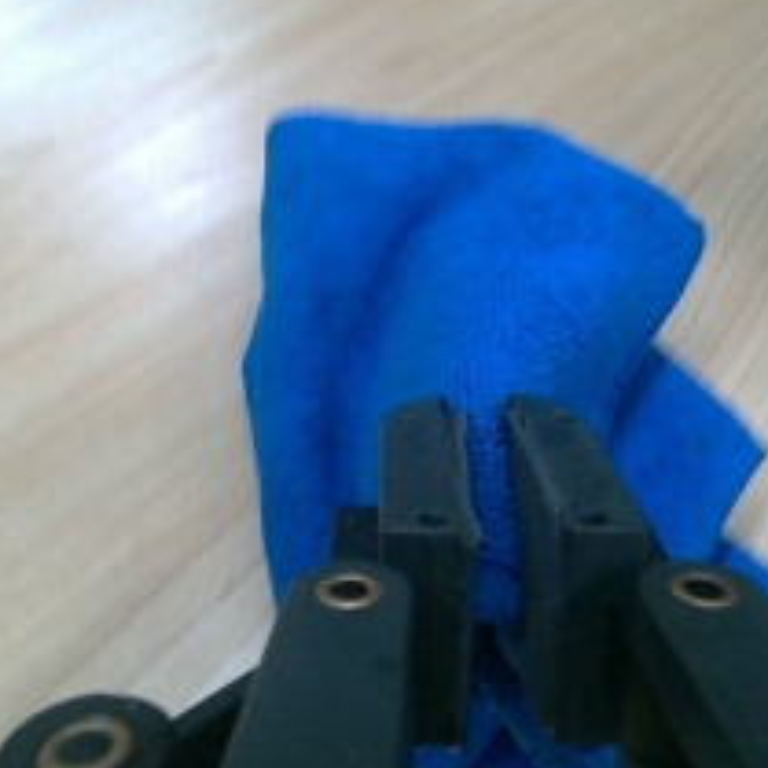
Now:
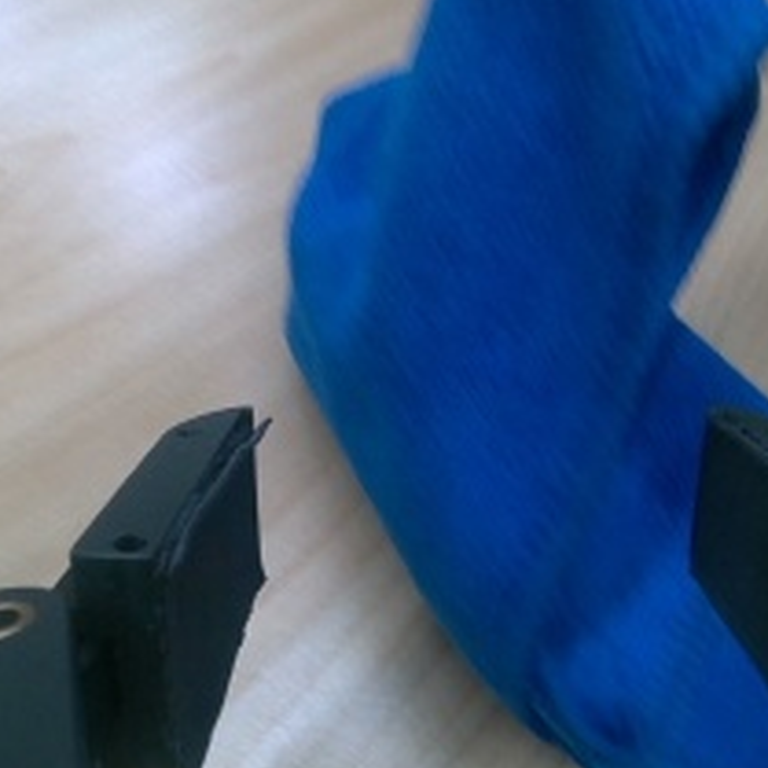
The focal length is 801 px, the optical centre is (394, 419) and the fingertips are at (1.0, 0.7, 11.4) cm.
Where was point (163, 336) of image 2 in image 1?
[134, 336]
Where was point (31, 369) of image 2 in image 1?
[5, 373]
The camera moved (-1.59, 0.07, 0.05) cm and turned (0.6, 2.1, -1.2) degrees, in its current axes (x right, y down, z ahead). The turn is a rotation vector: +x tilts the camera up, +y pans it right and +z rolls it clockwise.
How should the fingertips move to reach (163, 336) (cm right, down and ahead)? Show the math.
Match in image 1: (134, 336)
Lens distortion: small
With the camera's turn undone = (134, 336) rotated by (-0.6, -2.1, 1.2) degrees = (103, 338)
Disparity in x = 103 − 163 = -60 px
Pixels from centre = 103 − 394 = -291 px
Depth = (focal length × move right − pixels from centre × move ahead) / disparity = (801 × (-1.59) − (-291) × 0.05) / (-60) = (-1273.59 − (-14.55)) / (-60) = -1259.04 / (-60) = 21.0 cm
Right of the camera = (x − centre x) × depth / focal length = (163 − 394) × 21.0 / 801 = -6.1 cm
Down from the camera = (y − centre y) × depth / focal length = (336 − 419) × 21.0 / 801 = -2.2 cm
From the fingertips = (right, down, depth) − fingertips = (-6.1, -2.2, 21.0) − (1.0, 0.7, 11.4) = (-7.1, -2.9, 9.6) cm
Between the fingers? no
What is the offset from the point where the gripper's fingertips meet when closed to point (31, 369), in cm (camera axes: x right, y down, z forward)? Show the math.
Match in image 1: (5, 373)
Lens distortion: small
With the camera's turn undone = (5, 373) rotated by (-0.6, -2.1, 1.2) degrees = (-31, 372)
Disparity in x = -31 − 31 = -62 px
Pixels from centre = -31 − 394 = -425 px
Depth = (focal length × move right − pixels from centre × move ahead) / disparity = (801 × (-1.59) − (-425) × 0.05) / (-62) = (-1273.59 − (-21.25)) / (-62) = -1252.34 / (-62) = 20.2 cm
Right of the camera = (x − centre x) × depth / focal length = (31 − 394) × 20.2 / 801 = -9.2 cm
Down from the camera = (y − centre y) × depth / focal length = (369 − 419) × 20.2 / 801 = -1.3 cm
From the fingertips = (right, down, depth) − fingertips = (-9.2, -1.3, 20.2) − (1.0, 0.7, 11.4) = (-10.2, -2.0, 8.8) cm
Between the fingers? no
